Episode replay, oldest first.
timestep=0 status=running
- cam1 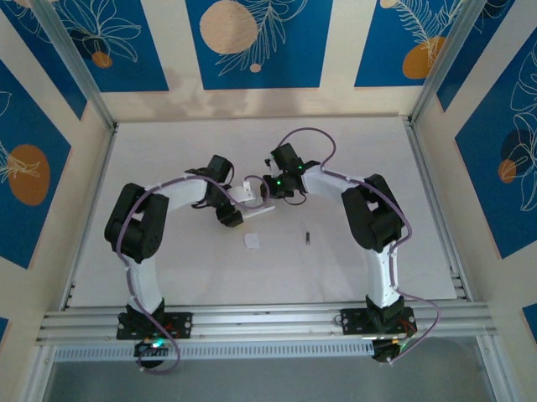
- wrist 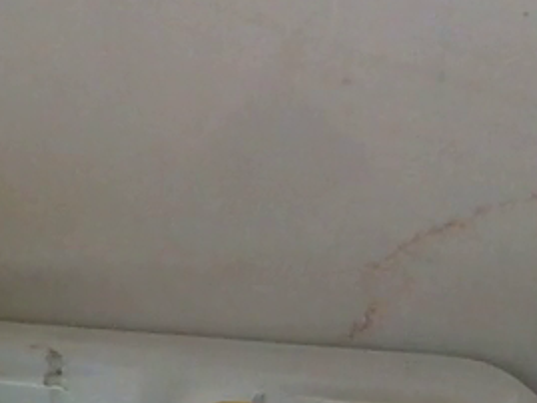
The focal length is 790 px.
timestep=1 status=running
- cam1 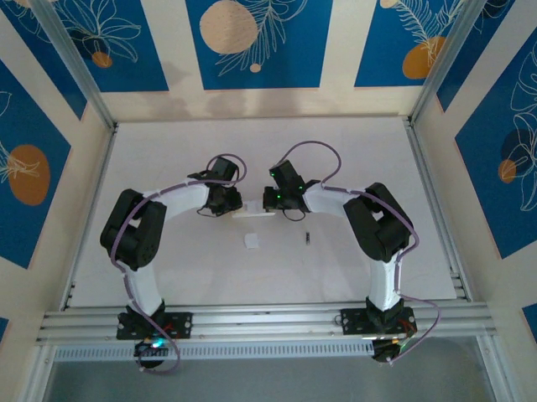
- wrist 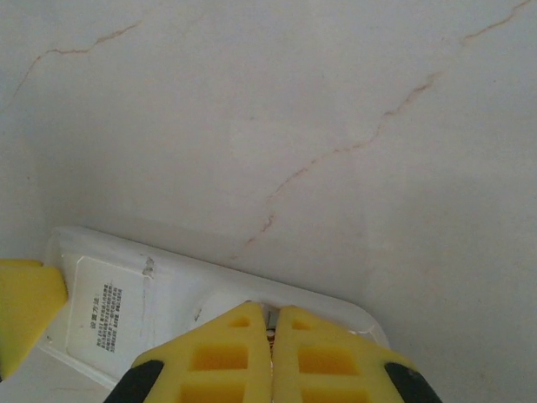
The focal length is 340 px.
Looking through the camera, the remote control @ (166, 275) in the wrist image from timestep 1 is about 11.3 cm away.
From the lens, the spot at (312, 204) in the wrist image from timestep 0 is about 12.7 cm away.
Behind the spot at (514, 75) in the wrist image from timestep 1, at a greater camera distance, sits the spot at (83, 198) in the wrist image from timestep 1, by 6.8 cm.
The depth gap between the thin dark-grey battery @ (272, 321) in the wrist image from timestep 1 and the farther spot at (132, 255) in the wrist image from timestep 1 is 4.1 cm.
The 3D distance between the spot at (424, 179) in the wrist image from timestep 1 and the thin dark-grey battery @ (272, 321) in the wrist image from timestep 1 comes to 5.8 cm.
